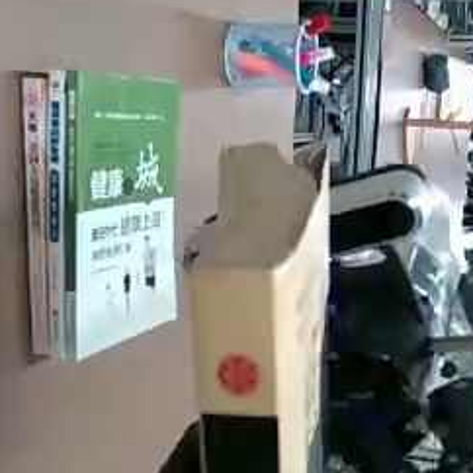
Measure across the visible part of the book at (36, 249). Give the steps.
Real size ≈ 22.8 cm
Edges: (33, 75), (38, 354)
Size in pixels = √((38 − 33)² + (354 − 75)²) = 279 px
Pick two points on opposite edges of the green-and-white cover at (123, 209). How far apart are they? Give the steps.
Real size ≈ 23.5 cm
Edges: (123, 77), (123, 341)
Size in pixels = 341 − 77 = 264 px
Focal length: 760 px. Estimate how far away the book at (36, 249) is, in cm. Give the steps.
Distance = focal length × real size / size in pixels = 760 × 22.8 / 279 = 62.1 cm
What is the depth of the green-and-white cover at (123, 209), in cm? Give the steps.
Distance = focal length × real size / size in pixels = 760 × 23.5 / 264 = 67.7 cm
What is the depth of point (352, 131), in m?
1.82
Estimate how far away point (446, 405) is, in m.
0.35
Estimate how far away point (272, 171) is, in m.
0.12
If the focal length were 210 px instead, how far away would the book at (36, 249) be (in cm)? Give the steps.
Distance = focal length × real size / size in pixels = 210 × 22.8 / 279 = 17.2 cm
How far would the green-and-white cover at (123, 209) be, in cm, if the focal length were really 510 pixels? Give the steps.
Distance = focal length × real size / size in pixels = 510 × 23.5 / 264 = 45.4 cm
